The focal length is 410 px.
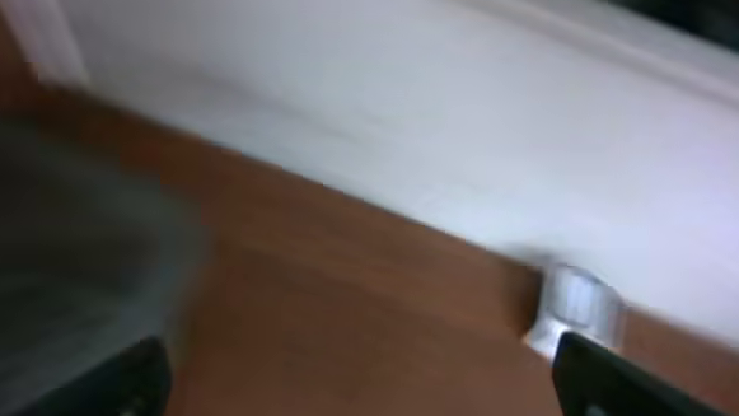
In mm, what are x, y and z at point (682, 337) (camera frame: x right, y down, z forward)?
(526, 218, 692)

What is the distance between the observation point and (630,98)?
1.474 feet

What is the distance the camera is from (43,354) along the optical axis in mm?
437

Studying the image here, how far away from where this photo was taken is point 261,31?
0.49 meters

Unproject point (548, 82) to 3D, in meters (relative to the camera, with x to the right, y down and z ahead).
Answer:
(0.198, -0.139, 0.458)

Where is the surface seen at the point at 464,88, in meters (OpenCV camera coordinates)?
(0.112, -0.141, 0.489)

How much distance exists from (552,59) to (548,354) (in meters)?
0.42

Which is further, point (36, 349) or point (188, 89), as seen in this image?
point (188, 89)

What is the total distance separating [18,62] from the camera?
630 mm

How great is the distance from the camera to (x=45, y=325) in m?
0.45

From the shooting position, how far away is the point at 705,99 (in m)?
0.43

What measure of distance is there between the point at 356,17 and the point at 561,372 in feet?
1.44

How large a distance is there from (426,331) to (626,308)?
370 mm

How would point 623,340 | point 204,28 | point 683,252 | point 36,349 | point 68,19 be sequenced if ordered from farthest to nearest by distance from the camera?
point 623,340, point 683,252, point 68,19, point 204,28, point 36,349

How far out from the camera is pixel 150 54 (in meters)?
0.56

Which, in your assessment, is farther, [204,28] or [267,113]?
[267,113]

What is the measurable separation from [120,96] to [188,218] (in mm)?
238

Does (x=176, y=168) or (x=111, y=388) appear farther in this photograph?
(x=176, y=168)

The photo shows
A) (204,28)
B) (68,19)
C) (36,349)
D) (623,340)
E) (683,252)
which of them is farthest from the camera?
(623,340)

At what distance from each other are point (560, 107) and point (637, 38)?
0.10 meters

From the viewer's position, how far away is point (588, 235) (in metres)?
0.63

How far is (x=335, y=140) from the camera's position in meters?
0.61

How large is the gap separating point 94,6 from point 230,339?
462 mm
